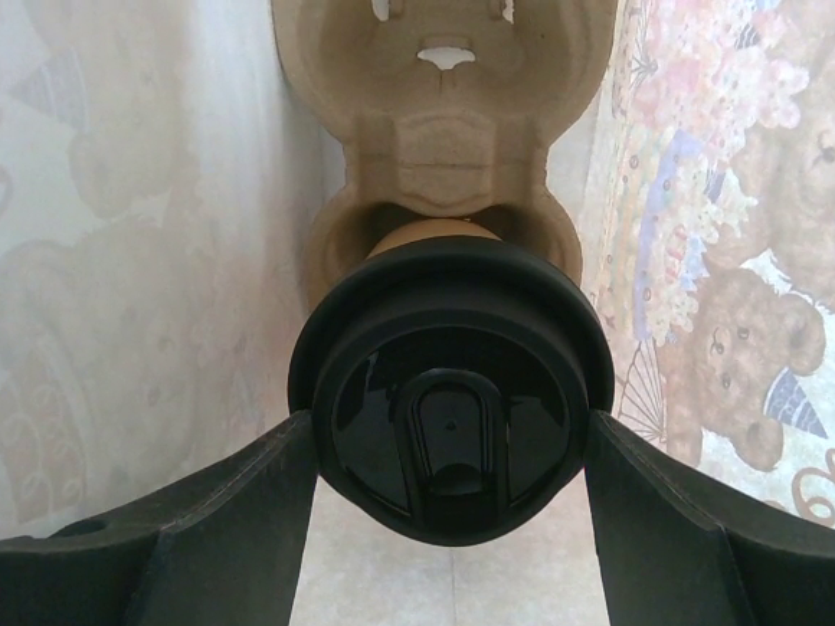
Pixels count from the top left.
Operator: Does the width of the black lid at pixel (x=451, y=367) exceed 2 inches?
Robot: yes
